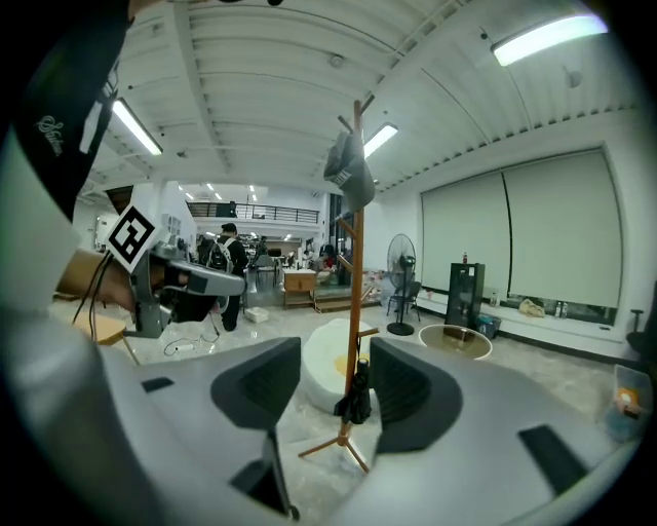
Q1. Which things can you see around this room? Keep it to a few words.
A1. Coat rack, cap, umbrella, fan, round table, cabinets, window blinds, ceiling lights

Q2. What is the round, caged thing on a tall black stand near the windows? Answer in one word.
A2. Fan

Q3. Which of pixel column 460, row 163 and the pole at column 356, row 257 is at the greater distance from the camera?
A3. pixel column 460, row 163

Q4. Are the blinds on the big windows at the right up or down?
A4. The blinds are pulled down over most of the windows.

